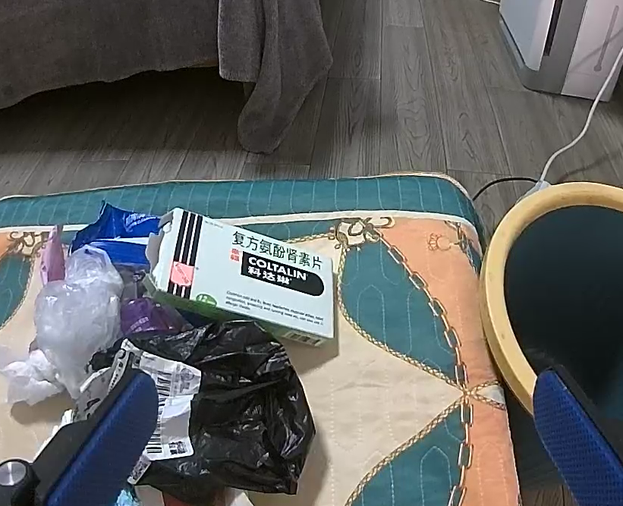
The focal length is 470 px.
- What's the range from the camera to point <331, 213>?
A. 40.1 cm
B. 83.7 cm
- A
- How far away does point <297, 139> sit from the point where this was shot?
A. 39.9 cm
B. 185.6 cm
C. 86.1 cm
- C
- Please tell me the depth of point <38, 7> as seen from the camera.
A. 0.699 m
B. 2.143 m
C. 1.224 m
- A
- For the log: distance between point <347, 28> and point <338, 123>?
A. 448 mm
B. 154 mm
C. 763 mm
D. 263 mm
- A
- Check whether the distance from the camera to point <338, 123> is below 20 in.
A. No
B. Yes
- A
